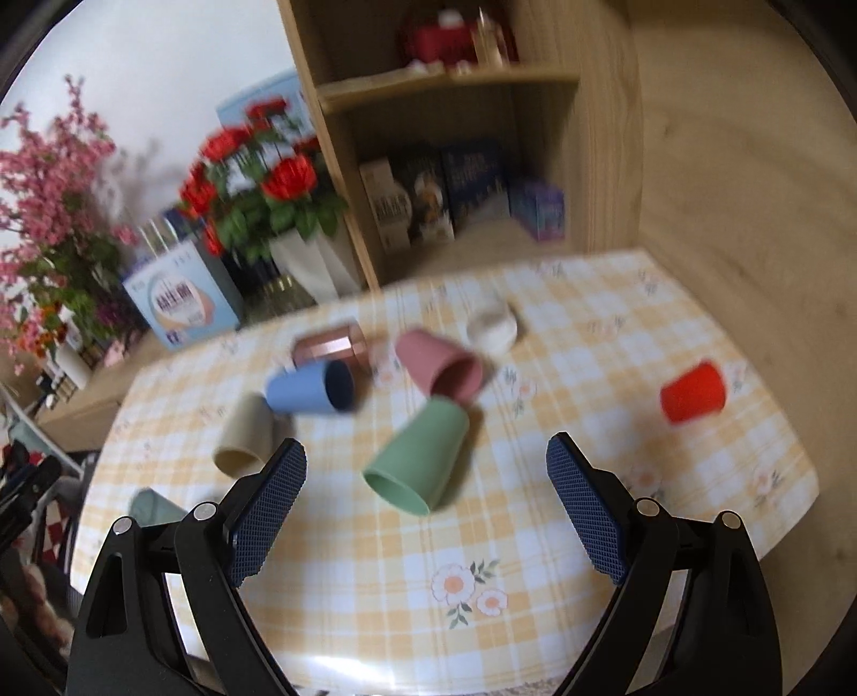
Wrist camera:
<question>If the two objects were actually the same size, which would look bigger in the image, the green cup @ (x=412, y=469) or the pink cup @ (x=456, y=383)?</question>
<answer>the green cup</answer>
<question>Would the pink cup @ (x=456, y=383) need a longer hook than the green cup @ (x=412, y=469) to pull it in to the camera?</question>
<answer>yes</answer>
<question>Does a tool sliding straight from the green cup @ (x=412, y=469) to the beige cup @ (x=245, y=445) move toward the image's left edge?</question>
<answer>yes</answer>
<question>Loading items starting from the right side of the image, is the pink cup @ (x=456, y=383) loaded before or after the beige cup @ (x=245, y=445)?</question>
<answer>before</answer>
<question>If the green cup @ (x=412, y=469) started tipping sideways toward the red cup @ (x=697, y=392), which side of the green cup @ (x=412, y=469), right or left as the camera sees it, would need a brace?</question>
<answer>right</answer>
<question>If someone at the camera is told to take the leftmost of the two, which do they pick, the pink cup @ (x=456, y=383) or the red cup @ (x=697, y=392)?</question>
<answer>the pink cup</answer>
